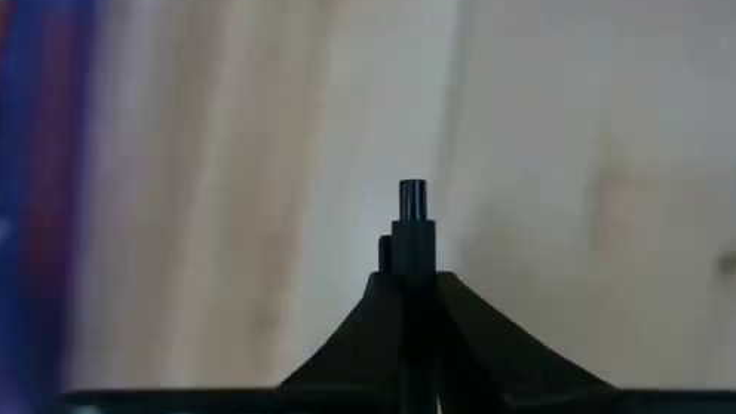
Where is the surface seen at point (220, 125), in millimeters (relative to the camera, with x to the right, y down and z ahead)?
(-53, -29, 175)

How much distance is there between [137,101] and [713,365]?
20.8 cm

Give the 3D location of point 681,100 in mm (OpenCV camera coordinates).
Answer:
(80, -27, 120)

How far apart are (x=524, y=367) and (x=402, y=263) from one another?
42mm

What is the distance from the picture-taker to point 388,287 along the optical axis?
0.098 m

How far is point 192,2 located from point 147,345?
131 mm

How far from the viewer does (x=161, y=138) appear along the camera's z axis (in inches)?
7.29

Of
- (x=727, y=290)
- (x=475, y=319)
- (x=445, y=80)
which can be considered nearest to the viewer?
(x=475, y=319)

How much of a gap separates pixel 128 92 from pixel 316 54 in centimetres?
8.5

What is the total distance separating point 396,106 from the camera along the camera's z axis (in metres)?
0.149

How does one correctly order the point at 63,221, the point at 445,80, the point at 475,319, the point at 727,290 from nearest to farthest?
the point at 475,319, the point at 727,290, the point at 445,80, the point at 63,221

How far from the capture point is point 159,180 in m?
0.184

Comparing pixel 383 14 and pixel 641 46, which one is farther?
pixel 383 14

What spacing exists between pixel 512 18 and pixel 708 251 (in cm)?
8.1

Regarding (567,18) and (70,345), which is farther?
(70,345)

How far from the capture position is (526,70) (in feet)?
0.443

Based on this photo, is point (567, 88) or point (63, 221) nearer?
point (567, 88)

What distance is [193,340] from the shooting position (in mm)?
172

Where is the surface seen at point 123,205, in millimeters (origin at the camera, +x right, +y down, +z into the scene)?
(-96, -1, 190)

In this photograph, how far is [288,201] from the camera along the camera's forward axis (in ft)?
0.530

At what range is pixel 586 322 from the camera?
0.124m

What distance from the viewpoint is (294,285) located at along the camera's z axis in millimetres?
158
